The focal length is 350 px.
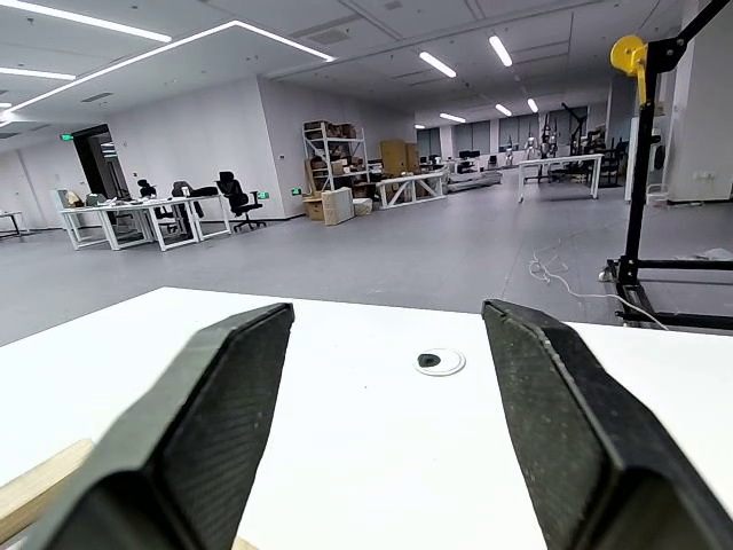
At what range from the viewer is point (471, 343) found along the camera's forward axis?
41.4cm

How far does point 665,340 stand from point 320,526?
38.8cm

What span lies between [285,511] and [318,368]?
0.573ft

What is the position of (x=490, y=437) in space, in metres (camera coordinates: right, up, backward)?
(0.087, -0.116, -0.279)

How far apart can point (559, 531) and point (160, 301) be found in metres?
0.80

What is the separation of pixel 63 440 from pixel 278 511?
25.9 centimetres

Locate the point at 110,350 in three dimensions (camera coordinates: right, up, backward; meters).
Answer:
(-0.404, -0.087, -0.517)

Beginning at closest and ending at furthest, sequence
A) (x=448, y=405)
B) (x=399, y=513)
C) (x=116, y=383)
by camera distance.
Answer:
(x=399, y=513), (x=448, y=405), (x=116, y=383)

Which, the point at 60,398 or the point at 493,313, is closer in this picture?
the point at 493,313

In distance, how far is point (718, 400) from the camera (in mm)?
283

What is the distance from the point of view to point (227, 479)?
0.07 meters

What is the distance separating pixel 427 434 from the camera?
288 millimetres

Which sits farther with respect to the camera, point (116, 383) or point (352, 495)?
point (116, 383)

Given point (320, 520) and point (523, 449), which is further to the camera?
point (320, 520)

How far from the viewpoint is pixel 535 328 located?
0.234 feet

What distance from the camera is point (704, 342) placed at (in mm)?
361

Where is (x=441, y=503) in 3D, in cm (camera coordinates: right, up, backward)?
(3.9, -14.0, -23.1)

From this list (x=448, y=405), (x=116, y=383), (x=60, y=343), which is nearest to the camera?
(x=448, y=405)

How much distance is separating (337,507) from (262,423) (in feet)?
0.64

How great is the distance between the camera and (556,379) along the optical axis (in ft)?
0.20

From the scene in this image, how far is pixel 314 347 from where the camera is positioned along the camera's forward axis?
1.465ft

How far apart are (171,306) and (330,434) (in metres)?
0.53

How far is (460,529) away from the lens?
0.699 ft
